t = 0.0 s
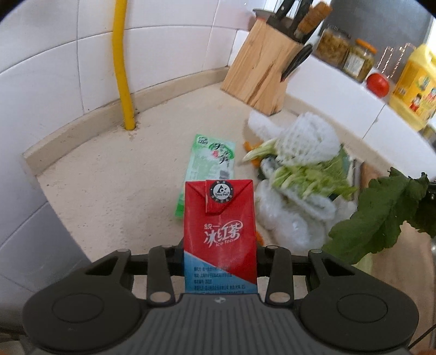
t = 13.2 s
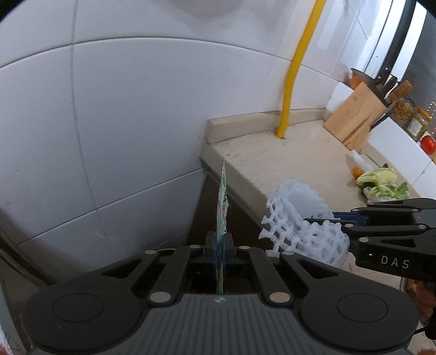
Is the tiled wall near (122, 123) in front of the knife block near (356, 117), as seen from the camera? yes
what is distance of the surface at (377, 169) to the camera 35.4 centimeters
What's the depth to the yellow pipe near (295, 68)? 34.2 centimeters
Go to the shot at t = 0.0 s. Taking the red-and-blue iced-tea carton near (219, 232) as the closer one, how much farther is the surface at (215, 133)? 25.2 centimeters
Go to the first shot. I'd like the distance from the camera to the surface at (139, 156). 28.6 centimeters
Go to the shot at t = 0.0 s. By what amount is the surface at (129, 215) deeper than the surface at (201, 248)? 11.8 centimeters
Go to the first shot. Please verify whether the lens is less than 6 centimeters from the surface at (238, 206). no
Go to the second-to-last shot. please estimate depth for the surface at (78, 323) 4.0 centimeters
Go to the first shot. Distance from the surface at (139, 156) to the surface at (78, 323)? 27.3 centimeters
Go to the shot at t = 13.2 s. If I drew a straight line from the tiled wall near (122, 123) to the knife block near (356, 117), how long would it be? 62.5 centimeters
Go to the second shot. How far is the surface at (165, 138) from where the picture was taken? 29.0 centimeters
